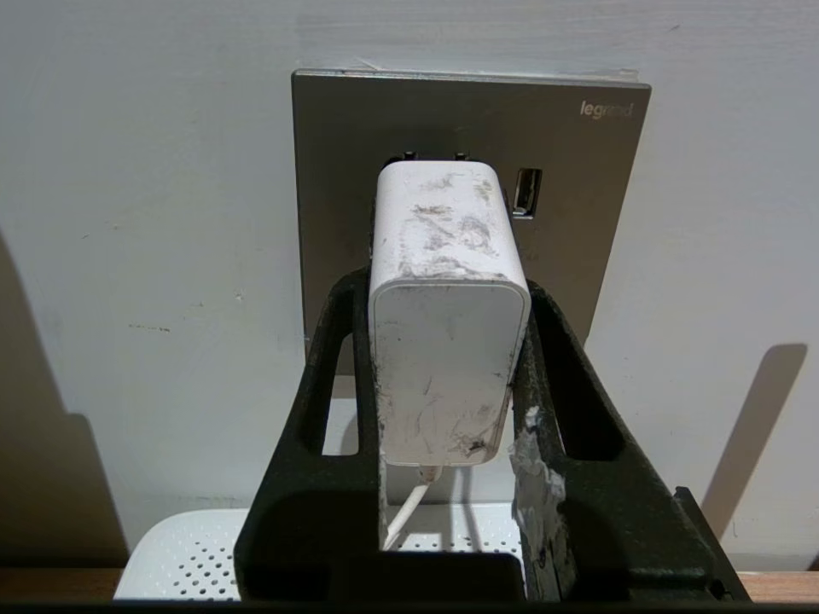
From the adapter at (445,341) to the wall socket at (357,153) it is 2.4 in.
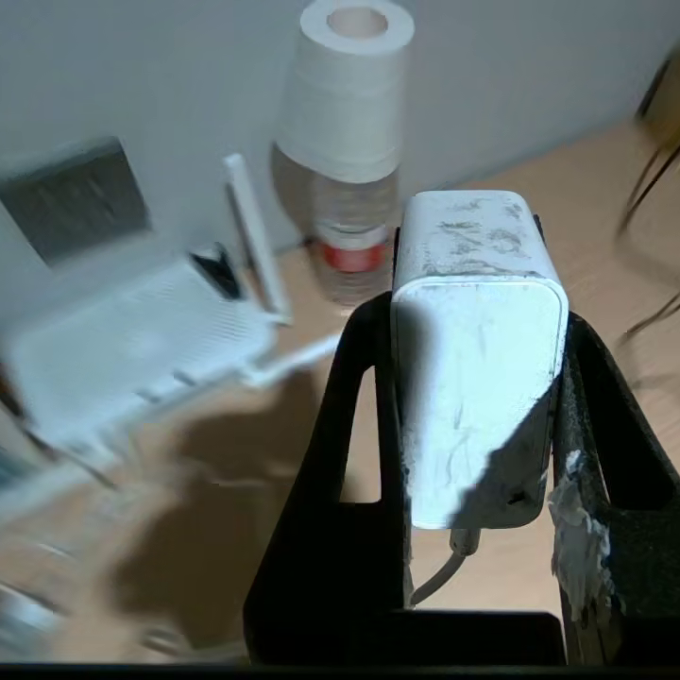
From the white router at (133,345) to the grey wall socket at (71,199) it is 5.3 in.
